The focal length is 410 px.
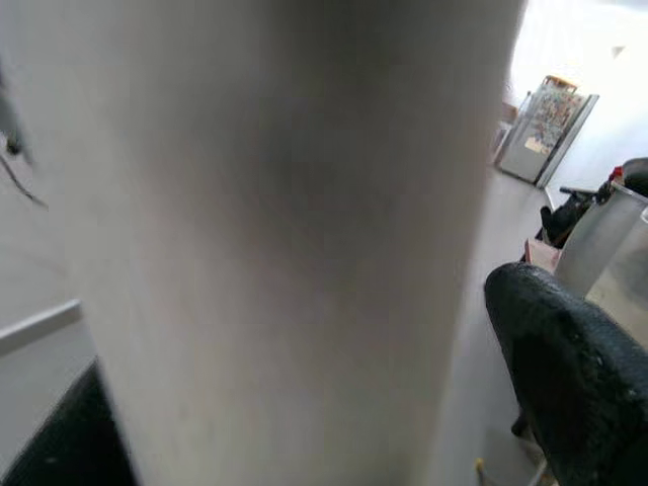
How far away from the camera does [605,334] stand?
0.066 m

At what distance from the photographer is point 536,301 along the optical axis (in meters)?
0.080

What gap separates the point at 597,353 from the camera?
64 millimetres

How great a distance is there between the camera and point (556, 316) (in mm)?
73

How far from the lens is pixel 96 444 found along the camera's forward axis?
0.063 metres

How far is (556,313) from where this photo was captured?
74 mm
